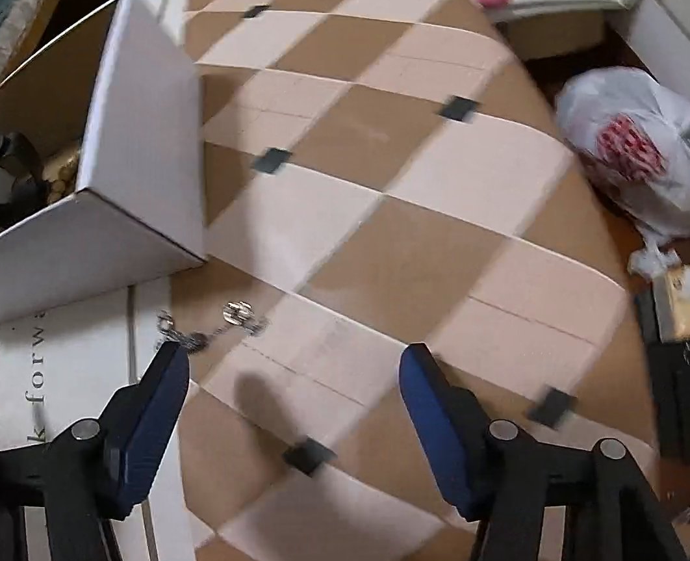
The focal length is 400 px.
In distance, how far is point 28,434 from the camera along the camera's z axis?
0.16 metres

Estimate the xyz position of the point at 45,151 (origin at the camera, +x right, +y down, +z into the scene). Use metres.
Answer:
(-0.203, -0.086, 0.208)

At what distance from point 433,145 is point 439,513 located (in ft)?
0.45

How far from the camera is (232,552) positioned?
0.411 ft

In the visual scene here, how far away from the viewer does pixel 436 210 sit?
0.14 meters

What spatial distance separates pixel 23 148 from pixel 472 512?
254 mm

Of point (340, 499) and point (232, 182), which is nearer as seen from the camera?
point (340, 499)

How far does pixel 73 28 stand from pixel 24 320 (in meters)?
0.17

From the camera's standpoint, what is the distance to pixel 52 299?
164 mm

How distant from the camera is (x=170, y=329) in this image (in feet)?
0.51

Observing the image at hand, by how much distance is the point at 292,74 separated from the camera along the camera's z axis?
7.10 inches

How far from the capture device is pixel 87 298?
0.562 feet

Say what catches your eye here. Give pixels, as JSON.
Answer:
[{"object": "loose silver chain", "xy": [188, 339]}, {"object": "white plastic bag", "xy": [635, 150]}]

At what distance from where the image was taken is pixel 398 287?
0.463 feet

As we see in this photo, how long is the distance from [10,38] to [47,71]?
63.4 centimetres

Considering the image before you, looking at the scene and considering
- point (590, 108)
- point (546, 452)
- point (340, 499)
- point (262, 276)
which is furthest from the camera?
point (590, 108)

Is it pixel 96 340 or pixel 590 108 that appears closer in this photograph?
pixel 96 340

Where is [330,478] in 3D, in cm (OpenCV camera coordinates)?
(-0.3, 6.9, 12.8)
